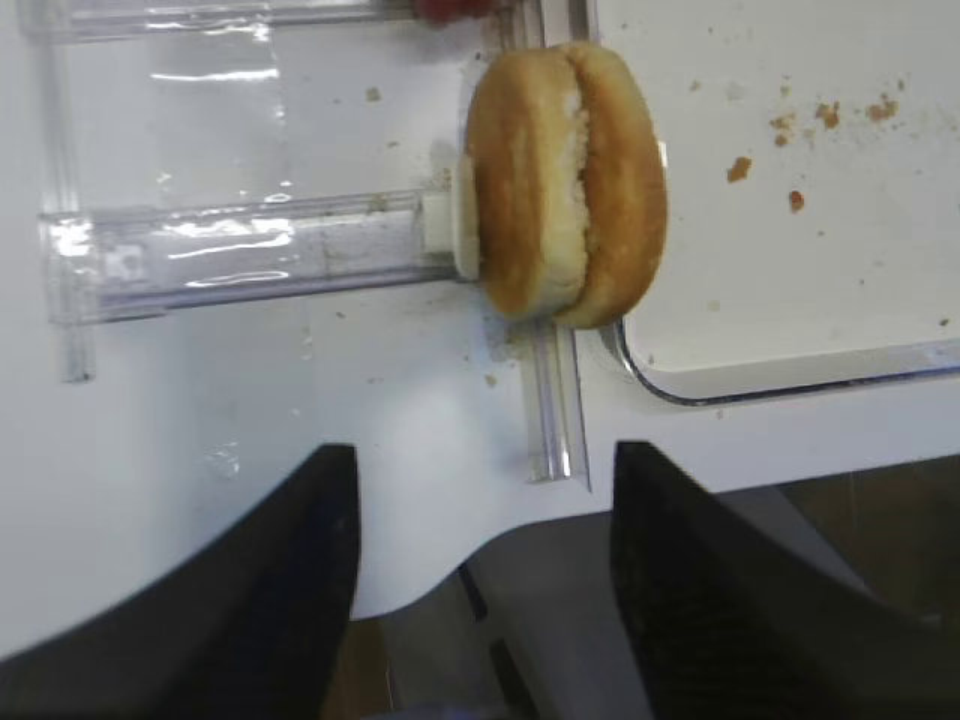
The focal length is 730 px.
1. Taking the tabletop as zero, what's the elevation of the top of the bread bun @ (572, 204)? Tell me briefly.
It reaches 9.6 cm.
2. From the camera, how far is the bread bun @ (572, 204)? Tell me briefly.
20.5 cm or so.
